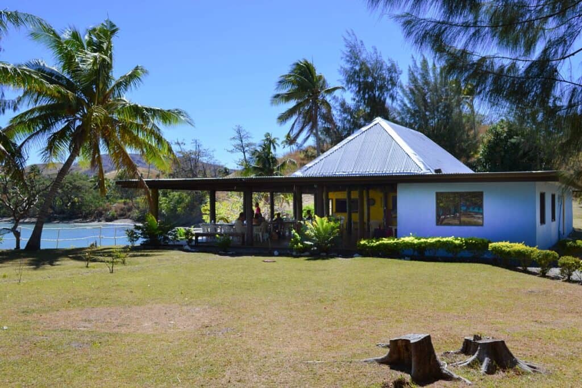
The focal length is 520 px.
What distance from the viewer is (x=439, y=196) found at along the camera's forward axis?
1700 centimetres

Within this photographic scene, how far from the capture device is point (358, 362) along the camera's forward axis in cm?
546

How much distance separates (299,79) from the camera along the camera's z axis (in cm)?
3369

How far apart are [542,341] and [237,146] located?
136 ft

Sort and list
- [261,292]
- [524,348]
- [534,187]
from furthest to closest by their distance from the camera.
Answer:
1. [534,187]
2. [261,292]
3. [524,348]

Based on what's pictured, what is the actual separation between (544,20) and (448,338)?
12.4 feet

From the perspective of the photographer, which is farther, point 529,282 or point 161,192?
point 161,192

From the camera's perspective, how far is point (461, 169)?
2536 cm

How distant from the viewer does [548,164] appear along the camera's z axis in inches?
219

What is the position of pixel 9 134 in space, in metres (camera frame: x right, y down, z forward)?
(-9.61, -2.04, 17.92)

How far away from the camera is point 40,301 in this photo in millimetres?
9031

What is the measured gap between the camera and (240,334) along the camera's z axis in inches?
272

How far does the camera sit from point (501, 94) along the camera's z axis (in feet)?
16.4

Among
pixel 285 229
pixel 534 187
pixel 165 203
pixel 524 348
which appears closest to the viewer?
pixel 524 348

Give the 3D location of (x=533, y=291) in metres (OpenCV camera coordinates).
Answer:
(4.71, 1.90, 10.16)

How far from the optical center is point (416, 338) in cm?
516

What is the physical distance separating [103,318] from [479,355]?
5.35 meters

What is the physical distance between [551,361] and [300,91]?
29.8 metres

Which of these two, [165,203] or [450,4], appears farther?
[165,203]

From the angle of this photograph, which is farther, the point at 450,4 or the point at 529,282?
the point at 529,282

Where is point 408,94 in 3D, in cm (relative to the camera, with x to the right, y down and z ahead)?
(944, -796, 4194)

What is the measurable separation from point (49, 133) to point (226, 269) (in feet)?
30.3

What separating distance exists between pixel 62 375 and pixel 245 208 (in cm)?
1625
